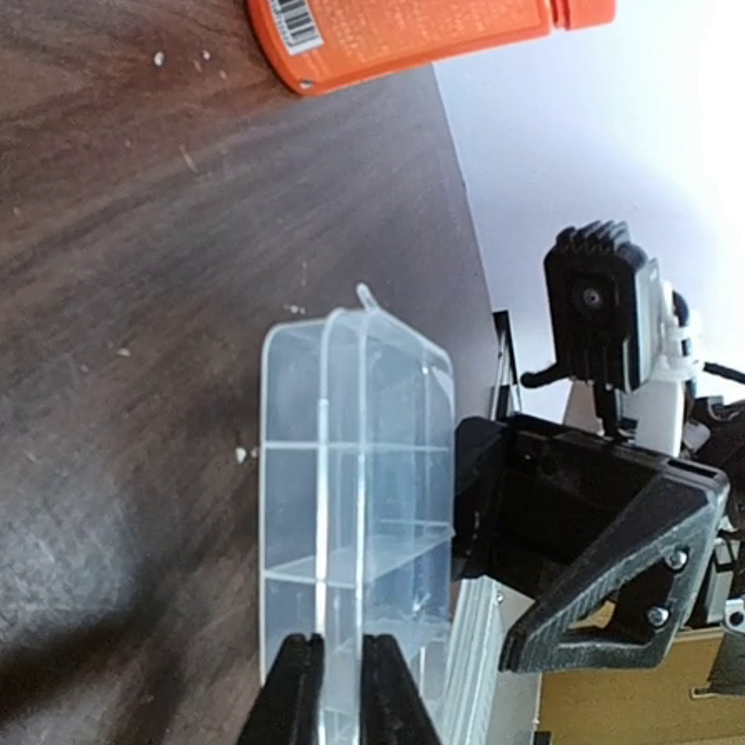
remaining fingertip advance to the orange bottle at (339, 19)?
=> 0.108 m
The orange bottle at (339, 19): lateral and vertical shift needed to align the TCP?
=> 0.001 m left; 0.121 m up
